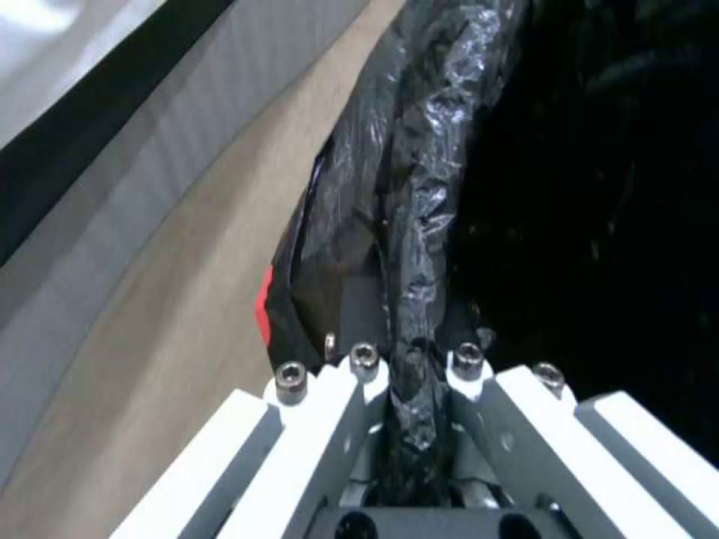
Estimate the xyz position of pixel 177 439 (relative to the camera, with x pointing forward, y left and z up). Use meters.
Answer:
(0.450, 0.225, -0.158)

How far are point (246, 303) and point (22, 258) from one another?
249 mm

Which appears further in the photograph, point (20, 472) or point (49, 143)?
point (20, 472)

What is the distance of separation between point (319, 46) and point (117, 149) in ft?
1.54

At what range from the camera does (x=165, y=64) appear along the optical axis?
44.5cm

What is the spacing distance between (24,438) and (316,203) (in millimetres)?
489

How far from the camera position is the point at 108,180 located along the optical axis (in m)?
0.45

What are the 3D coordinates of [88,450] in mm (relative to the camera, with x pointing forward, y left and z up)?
(428, 320, -160)

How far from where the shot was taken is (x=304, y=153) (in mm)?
680

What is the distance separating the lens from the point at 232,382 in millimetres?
486

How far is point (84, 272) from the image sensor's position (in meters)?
0.45

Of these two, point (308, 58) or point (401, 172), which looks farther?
point (308, 58)

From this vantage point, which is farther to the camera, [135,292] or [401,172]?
[135,292]

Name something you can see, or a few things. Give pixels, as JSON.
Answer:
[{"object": "crinkled black bag liner", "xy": [409, 248]}]

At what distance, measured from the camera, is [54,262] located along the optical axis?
0.41 m

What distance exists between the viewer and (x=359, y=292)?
11.5 centimetres

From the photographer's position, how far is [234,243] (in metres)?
0.58

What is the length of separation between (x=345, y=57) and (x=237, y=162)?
328mm
